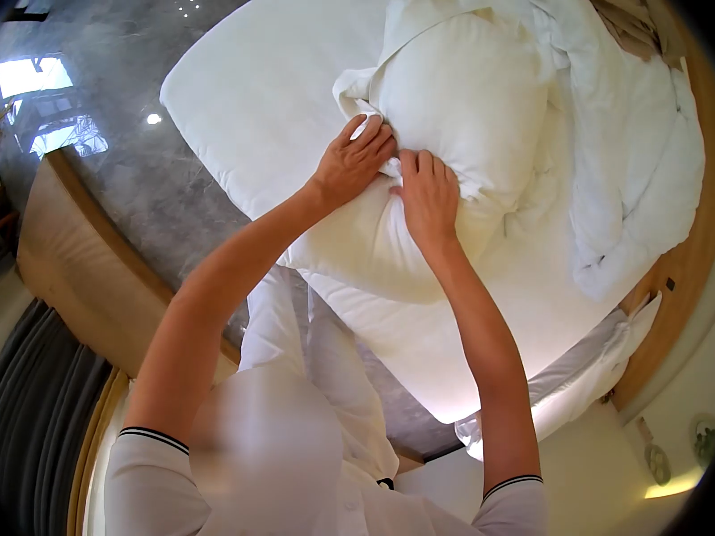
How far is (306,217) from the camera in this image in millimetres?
385

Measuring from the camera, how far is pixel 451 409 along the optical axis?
1.169m

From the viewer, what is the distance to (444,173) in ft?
1.276

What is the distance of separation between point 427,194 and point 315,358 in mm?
551

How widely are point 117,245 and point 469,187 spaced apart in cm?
146.5

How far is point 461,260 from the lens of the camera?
379 mm

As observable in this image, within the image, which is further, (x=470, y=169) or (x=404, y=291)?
(x=404, y=291)

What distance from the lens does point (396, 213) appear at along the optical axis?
46.6 cm

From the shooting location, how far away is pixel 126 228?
38.73 inches

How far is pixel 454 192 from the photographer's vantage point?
38.6cm

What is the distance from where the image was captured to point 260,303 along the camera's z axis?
2.188ft

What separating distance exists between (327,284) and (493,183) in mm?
421

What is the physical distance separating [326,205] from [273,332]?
1.142 ft

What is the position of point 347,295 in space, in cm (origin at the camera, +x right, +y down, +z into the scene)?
(-2.4, 6.6, 65.8)

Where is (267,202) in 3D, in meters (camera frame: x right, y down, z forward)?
(-0.181, -0.132, 0.519)

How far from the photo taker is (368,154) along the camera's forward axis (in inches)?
15.60

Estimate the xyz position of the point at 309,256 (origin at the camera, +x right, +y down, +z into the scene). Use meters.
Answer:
(-0.084, -0.020, 0.469)

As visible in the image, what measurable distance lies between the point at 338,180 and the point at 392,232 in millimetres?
129

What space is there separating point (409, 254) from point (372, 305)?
25.0 centimetres
